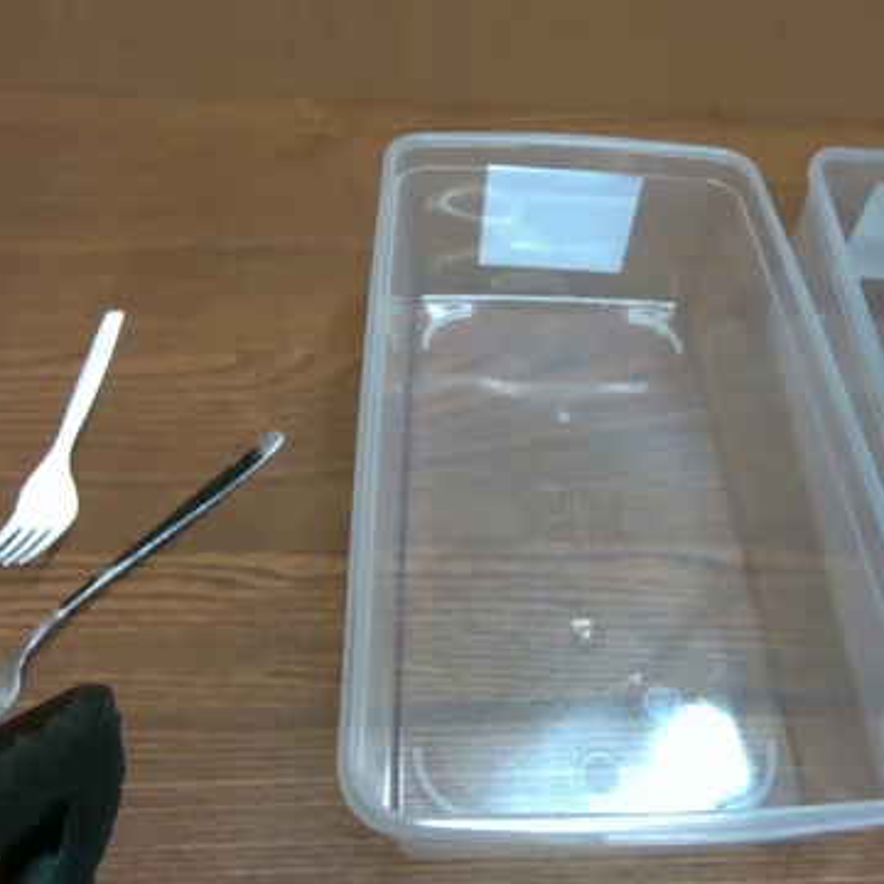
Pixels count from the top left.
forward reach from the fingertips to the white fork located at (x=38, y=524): 23 centimetres
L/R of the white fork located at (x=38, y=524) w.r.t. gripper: Left
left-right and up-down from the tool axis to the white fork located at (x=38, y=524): 21 centimetres to the left; 11 centimetres down
